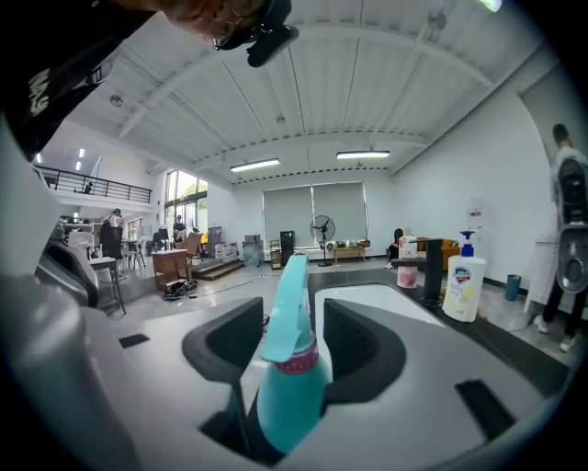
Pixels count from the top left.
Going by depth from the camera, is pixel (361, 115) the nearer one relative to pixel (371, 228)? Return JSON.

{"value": true}

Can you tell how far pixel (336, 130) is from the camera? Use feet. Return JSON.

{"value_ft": 7.2}

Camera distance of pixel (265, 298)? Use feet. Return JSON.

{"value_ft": 6.1}

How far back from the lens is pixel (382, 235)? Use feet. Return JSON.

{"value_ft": 12.9}

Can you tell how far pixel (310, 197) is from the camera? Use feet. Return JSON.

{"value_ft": 14.4}

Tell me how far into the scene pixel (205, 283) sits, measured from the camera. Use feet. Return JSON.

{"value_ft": 8.1}

